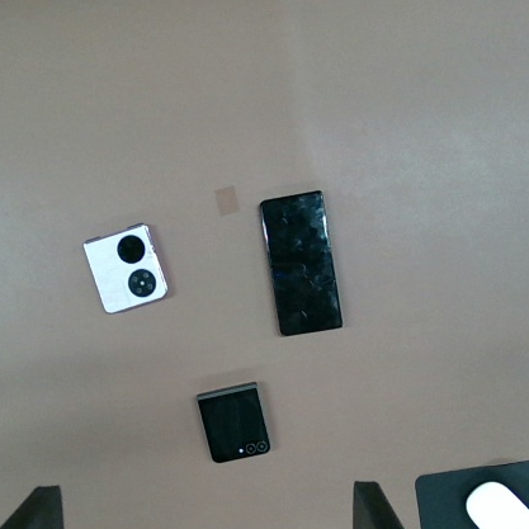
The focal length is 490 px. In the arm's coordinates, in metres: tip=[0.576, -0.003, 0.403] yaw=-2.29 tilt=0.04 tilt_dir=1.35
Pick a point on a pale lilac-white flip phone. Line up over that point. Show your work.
Pale lilac-white flip phone: pixel (126, 268)
Spot straight below the gripper: (244, 323)
Gap right in the picture ≈ -0.133 m
Gap up in the picture ≈ 0.067 m
Picture right, in the arm's axes = (cos(yaw), sin(yaw)) = (cos(-2.29), sin(-2.29)) = (-0.659, -0.752)
Picture up, in the arm's axes = (-sin(yaw), cos(yaw)) = (0.752, -0.659)
Move = gap right × picture right + gap up × picture up = -0.133 × (-0.659, -0.752) + 0.067 × (0.752, -0.659) = (0.138, 0.056) m
Target = tip + move = (0.576, -0.003) + (0.138, 0.056) = (0.714, 0.053) m
Length of the move = √(0.138² + 0.056²) = 0.149 m
Already lined up (within 0.02 m)? 0.149 ≥ 0.02, so no
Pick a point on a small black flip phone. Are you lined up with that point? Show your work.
Small black flip phone: pixel (235, 423)
Spot straight below the gripper: (244, 323)
Gap right in the picture ≈ -0.013 m
Gap up in the picture ≈ -0.115 m
Picture right, in the arm's axes = (cos(yaw), sin(yaw)) = (cos(-2.29), sin(-2.29)) = (-0.659, -0.752)
Picture up, in the arm's axes = (-sin(yaw), cos(yaw)) = (0.752, -0.659)
Move = gap right × picture right + gap up × picture up = -0.013 × (-0.659, -0.752) + (-0.115) × (0.752, -0.659) = (-0.078, 0.086) m
Target = tip + move = (0.576, -0.003) + (-0.078, 0.086) = (0.498, 0.083) m
Length of the move = √((-0.078)² + 0.086²) = 0.116 m
Lined up (within 0.02 m)? 0.116 ≥ 0.02, so no
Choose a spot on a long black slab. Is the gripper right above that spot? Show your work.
Long black slab: pixel (303, 260)
Spot straight below the gripper: (244, 323)
Gap right in the picture ≈ 0.069 m
Gap up in the picture ≈ 0.071 m
Picture right, in the arm's axes = (cos(yaw), sin(yaw)) = (cos(-2.29), sin(-2.29)) = (-0.659, -0.752)
Picture up, in the arm's axes = (-sin(yaw), cos(yaw)) = (0.752, -0.659)
Move = gap right × picture right + gap up × picture up = 0.069 × (-0.659, -0.752) + 0.071 × (0.752, -0.659) = (0.008, -0.099) m
Target = tip + move = (0.576, -0.003) + (0.008, -0.099) = (0.584, -0.102) m
Length of the move = √(0.008² + (-0.099)²) = 0.099 m
Lined up (within 0.02 m)? 0.099 ≥ 0.02, so no
